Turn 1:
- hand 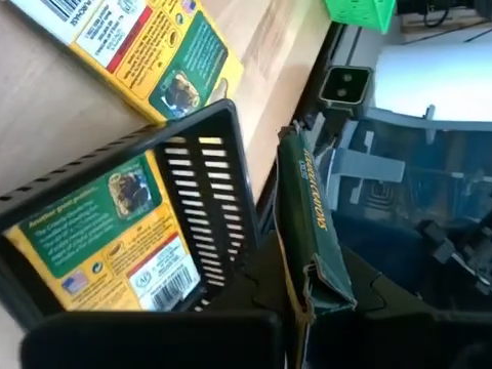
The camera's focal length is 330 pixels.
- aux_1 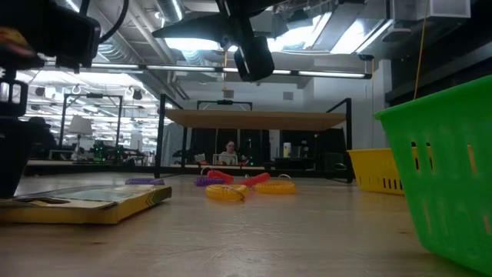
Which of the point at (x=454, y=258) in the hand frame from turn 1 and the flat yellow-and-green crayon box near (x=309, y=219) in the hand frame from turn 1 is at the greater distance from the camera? the point at (x=454, y=258) in the hand frame from turn 1
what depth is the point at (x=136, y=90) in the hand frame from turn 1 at roughly 16.4 centimetres
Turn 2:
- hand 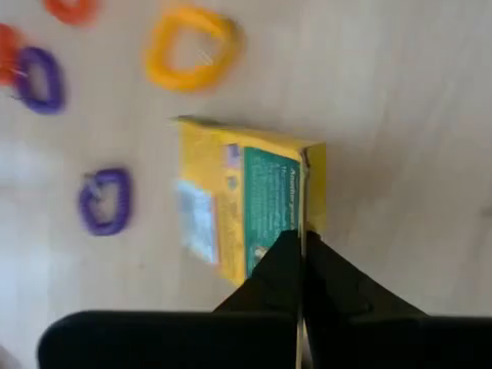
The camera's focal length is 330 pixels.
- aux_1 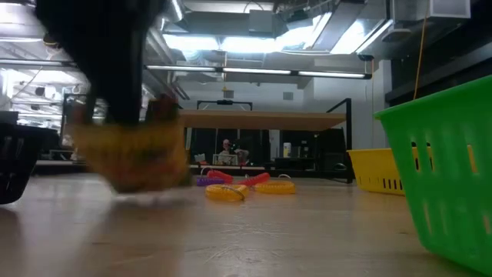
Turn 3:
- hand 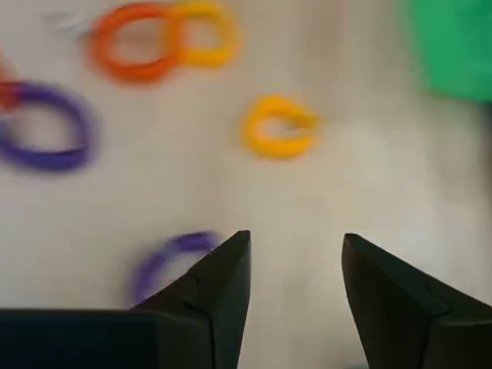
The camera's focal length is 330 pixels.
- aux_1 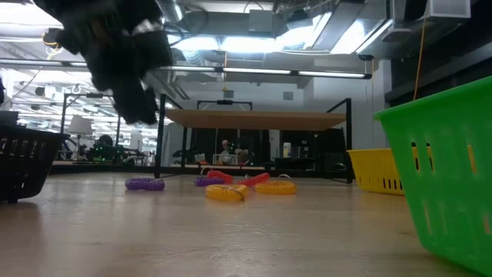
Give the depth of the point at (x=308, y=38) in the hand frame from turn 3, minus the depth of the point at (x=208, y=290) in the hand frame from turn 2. 11.4 centimetres
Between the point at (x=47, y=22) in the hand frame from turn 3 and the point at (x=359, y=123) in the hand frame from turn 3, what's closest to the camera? the point at (x=47, y=22) in the hand frame from turn 3
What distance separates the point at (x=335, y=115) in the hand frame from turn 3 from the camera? roughly 25.3 centimetres
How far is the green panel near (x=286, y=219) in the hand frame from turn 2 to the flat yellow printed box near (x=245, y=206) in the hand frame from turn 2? roughly 1.9 centimetres
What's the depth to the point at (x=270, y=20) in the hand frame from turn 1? roughly 24.7 centimetres
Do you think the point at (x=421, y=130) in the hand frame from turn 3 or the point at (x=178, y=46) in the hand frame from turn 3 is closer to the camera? the point at (x=178, y=46) in the hand frame from turn 3
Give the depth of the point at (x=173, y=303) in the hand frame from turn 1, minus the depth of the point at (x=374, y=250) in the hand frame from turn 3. 12.1 centimetres
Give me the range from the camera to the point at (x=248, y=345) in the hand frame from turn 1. roughly 3.6 centimetres
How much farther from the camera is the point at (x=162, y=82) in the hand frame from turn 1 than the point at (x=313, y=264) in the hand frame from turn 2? 9.5 centimetres
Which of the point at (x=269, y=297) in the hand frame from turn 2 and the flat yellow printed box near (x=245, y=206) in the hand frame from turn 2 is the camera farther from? the flat yellow printed box near (x=245, y=206) in the hand frame from turn 2
